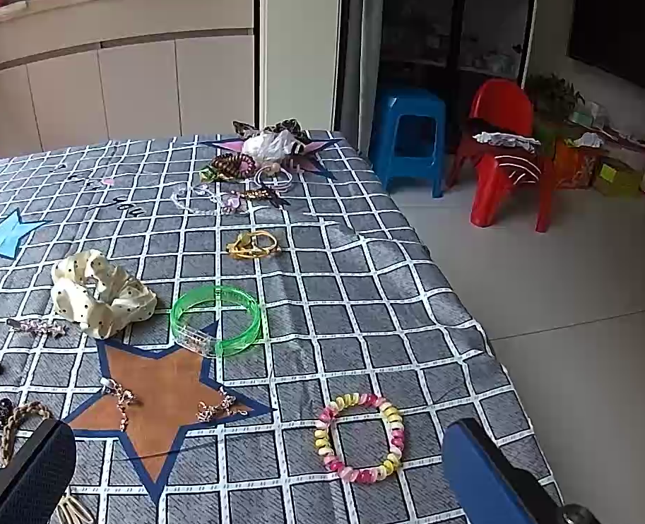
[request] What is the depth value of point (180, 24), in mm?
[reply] It's about 1350 mm away.
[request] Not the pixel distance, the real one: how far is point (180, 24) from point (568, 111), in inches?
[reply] Best guess: 90.9 in.
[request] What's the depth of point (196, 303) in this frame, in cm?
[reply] Looks like 38.3 cm.
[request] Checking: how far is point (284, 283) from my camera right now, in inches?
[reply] Roughly 16.4 in from the viewpoint.
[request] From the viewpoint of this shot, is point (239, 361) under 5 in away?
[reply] no
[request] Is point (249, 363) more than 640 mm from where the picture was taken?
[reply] no
